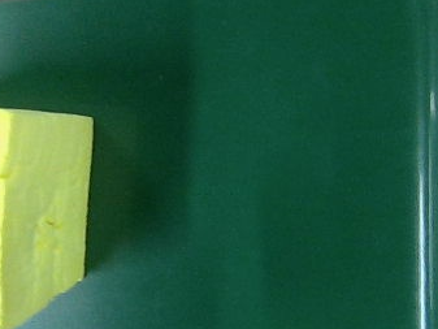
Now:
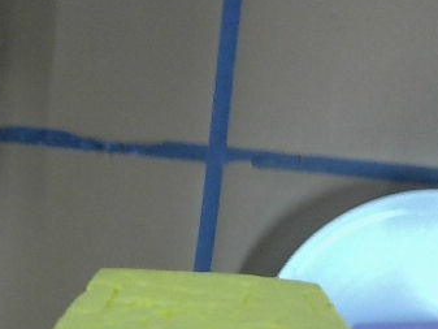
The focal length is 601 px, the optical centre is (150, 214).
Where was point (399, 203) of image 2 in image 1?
out of view
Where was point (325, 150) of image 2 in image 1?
out of view
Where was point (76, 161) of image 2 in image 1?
out of view
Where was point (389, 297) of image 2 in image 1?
out of view
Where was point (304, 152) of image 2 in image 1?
out of view
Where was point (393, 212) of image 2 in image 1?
out of view
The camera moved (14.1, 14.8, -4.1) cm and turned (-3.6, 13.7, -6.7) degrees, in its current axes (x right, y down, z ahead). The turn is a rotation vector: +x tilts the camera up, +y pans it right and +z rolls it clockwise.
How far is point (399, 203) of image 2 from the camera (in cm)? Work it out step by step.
Match in image 1: out of view, so can't triangulate
Estimated depth ≈ 32.6 cm
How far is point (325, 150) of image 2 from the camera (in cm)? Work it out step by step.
Match in image 1: out of view, so can't triangulate
Estimated depth ≈ 33.0 cm
